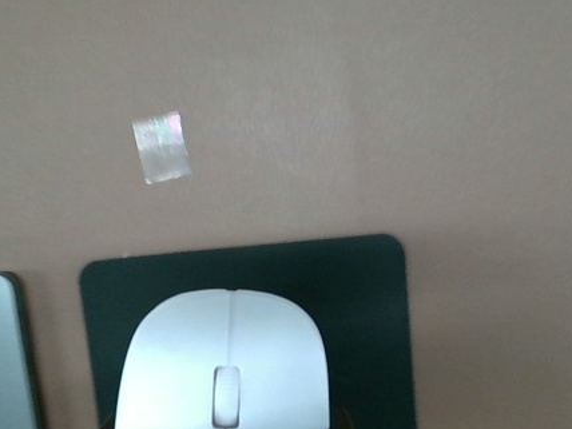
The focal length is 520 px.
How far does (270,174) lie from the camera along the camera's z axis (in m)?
0.250

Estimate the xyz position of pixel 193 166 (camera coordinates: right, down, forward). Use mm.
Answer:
(-45, -23, 250)

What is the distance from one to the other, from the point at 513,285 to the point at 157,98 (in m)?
0.194

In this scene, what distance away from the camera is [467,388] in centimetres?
25.7

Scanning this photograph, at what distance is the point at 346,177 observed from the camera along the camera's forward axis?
0.251 metres

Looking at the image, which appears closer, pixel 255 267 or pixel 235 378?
pixel 235 378

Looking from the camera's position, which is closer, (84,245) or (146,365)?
(146,365)

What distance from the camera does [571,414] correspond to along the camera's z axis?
0.848 ft

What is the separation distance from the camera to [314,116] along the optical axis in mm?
249

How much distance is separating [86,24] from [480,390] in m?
0.262

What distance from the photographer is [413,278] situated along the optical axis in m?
0.254

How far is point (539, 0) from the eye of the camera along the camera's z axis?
0.809ft

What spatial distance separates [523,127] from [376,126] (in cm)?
6.9

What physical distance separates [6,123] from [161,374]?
174mm

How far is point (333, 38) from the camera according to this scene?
24.7 cm

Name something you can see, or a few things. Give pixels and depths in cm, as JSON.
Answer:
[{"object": "mouse", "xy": [225, 426], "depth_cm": 13.3}]

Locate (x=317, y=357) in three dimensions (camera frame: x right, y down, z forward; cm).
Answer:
(0.9, 4.1, 14.7)
